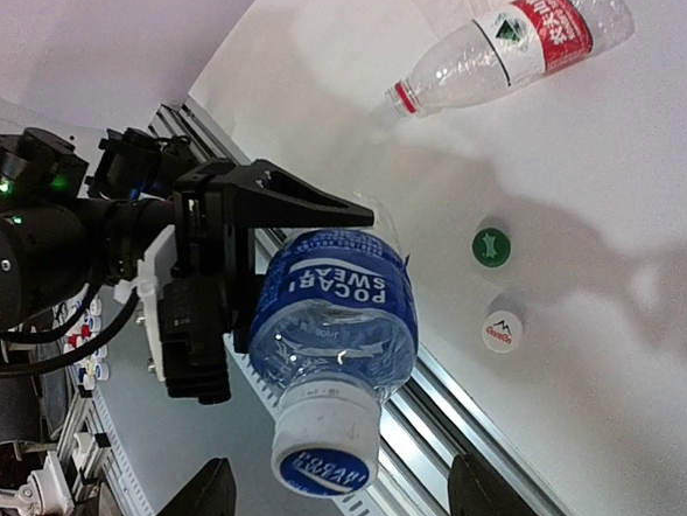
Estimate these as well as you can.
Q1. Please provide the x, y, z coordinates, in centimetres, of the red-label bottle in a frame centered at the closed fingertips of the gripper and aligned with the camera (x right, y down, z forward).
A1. (13.2, -23.1, 15.7)

